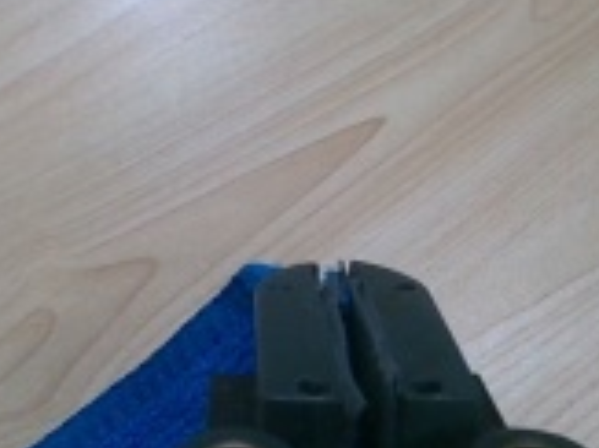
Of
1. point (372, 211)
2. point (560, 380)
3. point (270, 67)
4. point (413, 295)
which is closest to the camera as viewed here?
point (413, 295)

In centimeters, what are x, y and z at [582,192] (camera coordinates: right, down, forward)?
(7.0, -0.7, 20.4)

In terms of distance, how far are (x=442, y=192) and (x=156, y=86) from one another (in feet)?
0.259

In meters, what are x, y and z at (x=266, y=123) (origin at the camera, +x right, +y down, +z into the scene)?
(-0.009, -0.026, 0.207)

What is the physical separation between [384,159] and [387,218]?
0.060 ft

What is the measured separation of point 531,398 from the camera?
169mm

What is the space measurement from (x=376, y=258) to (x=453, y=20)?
88 mm

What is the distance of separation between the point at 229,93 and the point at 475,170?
66 mm

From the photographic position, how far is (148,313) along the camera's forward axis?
171 mm

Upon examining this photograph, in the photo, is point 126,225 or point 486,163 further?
point 486,163

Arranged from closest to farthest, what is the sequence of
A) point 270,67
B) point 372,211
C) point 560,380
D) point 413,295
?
point 413,295, point 560,380, point 372,211, point 270,67

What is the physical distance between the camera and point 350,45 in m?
0.227

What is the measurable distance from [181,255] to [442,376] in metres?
0.106

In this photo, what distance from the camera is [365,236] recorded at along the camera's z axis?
189 mm

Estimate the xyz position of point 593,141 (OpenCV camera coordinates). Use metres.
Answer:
(0.076, -0.021, 0.215)

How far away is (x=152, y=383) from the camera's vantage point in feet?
0.504

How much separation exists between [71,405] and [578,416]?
0.345ft

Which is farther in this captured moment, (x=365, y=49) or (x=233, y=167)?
(x=365, y=49)

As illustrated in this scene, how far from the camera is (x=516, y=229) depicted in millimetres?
195

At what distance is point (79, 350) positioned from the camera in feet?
0.540

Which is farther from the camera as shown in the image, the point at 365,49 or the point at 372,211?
the point at 365,49

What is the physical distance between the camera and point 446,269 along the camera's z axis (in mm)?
186

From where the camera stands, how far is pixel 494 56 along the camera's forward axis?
23.0 centimetres
